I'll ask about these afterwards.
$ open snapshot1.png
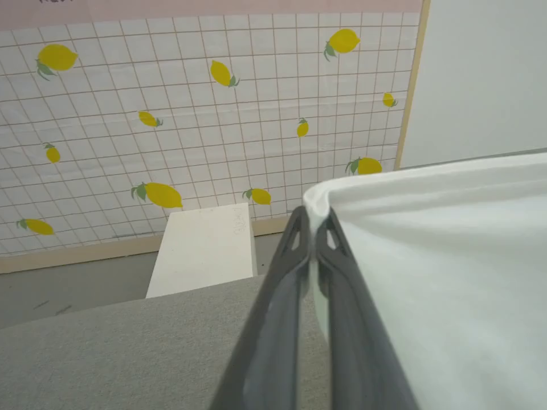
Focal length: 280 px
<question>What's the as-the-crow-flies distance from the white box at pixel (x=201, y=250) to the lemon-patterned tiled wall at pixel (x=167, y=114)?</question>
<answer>33.6 centimetres</answer>
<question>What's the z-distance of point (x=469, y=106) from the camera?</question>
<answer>92.5 centimetres</answer>
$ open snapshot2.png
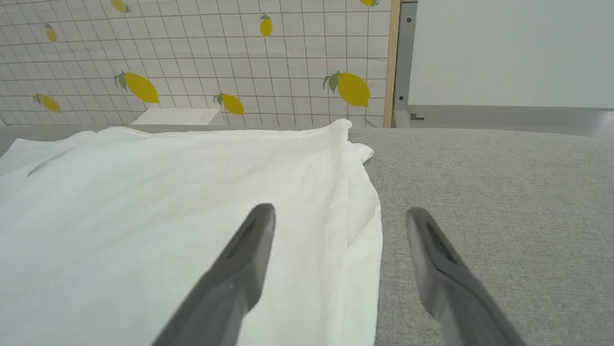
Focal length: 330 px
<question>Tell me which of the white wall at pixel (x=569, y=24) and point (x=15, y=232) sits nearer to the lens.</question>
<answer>Point (x=15, y=232)</answer>
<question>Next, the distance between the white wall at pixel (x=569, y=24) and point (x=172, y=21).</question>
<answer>100.6 centimetres</answer>
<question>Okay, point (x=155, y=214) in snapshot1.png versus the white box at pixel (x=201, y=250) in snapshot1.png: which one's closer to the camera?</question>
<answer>The white box at pixel (x=201, y=250) in snapshot1.png</answer>
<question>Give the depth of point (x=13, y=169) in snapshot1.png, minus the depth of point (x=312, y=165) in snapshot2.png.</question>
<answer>40.7 centimetres</answer>
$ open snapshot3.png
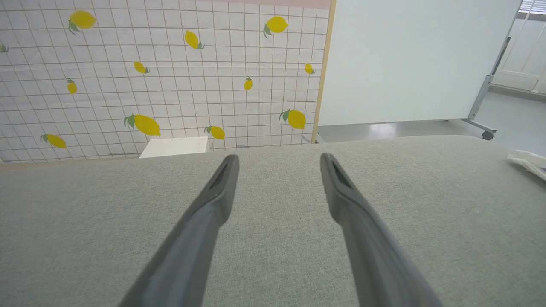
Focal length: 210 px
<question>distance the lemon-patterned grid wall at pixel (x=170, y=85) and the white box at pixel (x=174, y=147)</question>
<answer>22.8 centimetres</answer>
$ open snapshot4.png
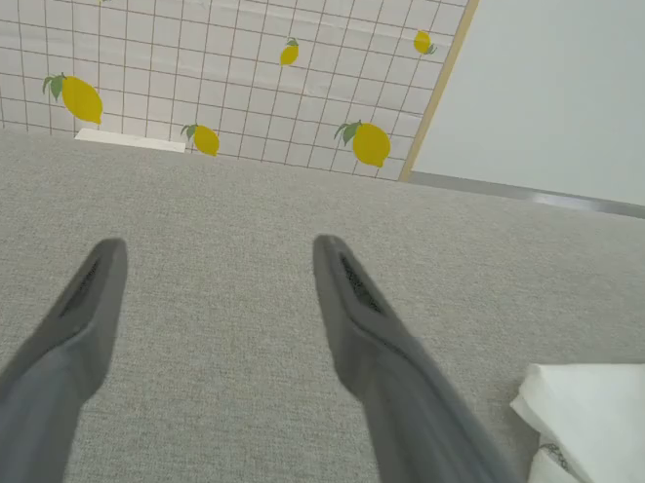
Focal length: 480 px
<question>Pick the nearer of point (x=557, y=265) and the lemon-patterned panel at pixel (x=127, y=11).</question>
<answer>Point (x=557, y=265)</answer>
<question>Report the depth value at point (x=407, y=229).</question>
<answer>43.1 centimetres</answer>
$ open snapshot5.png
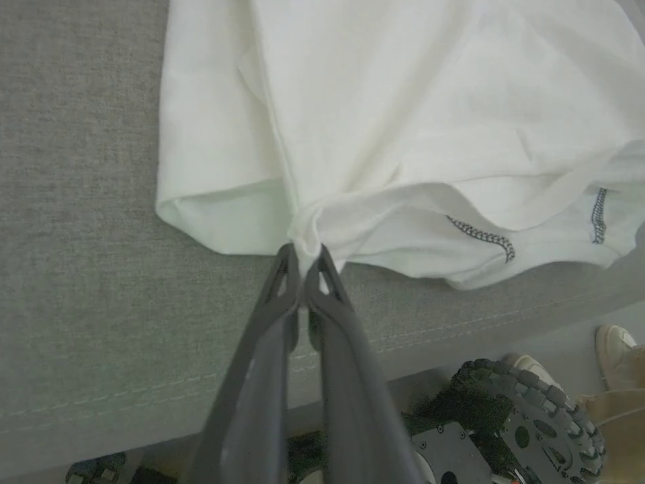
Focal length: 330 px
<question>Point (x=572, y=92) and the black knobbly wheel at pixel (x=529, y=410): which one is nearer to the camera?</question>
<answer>Point (x=572, y=92)</answer>
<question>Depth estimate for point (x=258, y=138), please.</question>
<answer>15.0 centimetres</answer>
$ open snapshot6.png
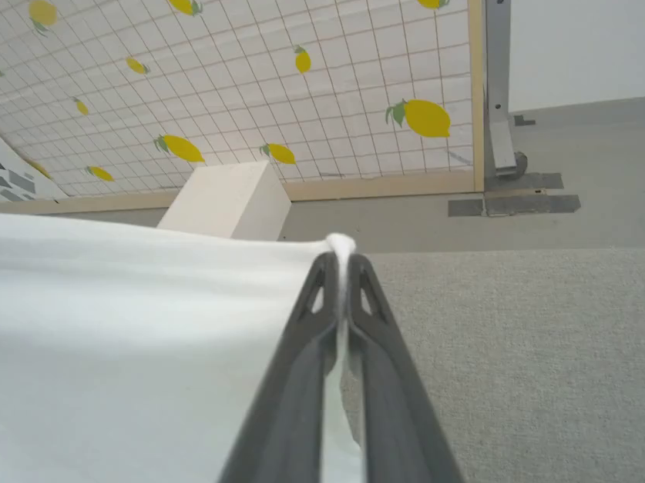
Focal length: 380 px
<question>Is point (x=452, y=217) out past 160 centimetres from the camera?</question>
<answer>No</answer>
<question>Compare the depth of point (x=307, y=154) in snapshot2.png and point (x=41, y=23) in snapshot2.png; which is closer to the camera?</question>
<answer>Point (x=307, y=154) in snapshot2.png</answer>
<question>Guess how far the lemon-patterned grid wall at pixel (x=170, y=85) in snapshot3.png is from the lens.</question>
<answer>75.5 centimetres</answer>
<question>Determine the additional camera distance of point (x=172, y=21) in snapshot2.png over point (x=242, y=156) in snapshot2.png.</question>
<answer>50.7 centimetres</answer>
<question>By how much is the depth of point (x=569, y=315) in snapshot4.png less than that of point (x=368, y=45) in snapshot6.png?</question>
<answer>25.1 centimetres</answer>
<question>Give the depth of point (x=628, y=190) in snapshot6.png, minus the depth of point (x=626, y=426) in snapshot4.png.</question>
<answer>42.5 centimetres</answer>
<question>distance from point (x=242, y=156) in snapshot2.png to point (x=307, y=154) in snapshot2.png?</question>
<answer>6.5 centimetres</answer>
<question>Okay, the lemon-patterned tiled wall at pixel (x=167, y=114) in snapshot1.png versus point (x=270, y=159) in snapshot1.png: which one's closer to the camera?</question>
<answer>The lemon-patterned tiled wall at pixel (x=167, y=114) in snapshot1.png</answer>
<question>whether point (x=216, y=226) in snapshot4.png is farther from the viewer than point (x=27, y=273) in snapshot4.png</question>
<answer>Yes</answer>
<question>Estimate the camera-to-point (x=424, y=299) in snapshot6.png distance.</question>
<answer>29.6 centimetres</answer>
